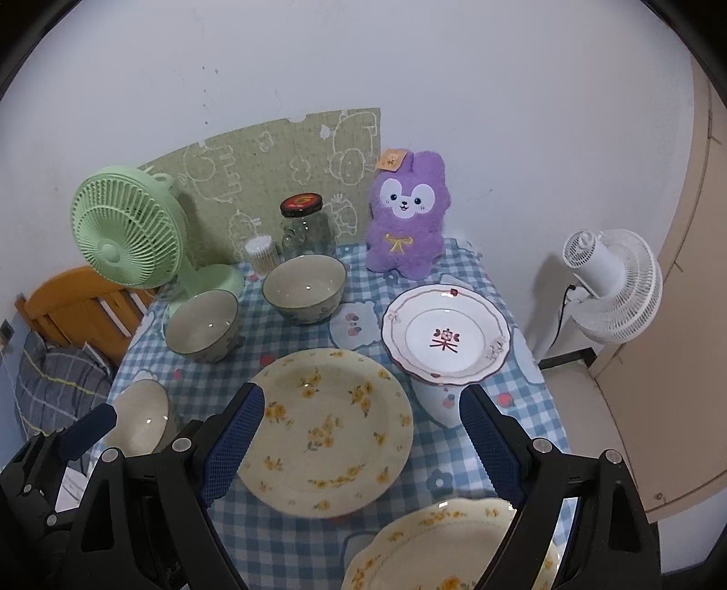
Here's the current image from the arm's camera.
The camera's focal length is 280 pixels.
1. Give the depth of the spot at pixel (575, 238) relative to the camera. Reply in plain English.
Roughly 46.2 centimeters.
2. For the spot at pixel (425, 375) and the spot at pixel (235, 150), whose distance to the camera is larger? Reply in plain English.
The spot at pixel (235, 150) sits farther back.
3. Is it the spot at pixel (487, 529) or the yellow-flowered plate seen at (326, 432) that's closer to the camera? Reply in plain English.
The closer one is the spot at pixel (487, 529).
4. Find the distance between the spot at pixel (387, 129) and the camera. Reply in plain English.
The spot at pixel (387, 129) sits about 41.0 centimeters away.
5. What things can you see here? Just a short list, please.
Plates, bowls, fans, a jar, a plush toy, a checked tablecloth
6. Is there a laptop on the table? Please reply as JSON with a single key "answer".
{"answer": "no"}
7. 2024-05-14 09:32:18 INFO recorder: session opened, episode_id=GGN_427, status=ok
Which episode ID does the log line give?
GGN_427
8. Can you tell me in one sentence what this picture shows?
A robot gripper's view of a table with a blue checked cloth, holding plates, bowls, a jar and a plush toy, with a fan on either side.
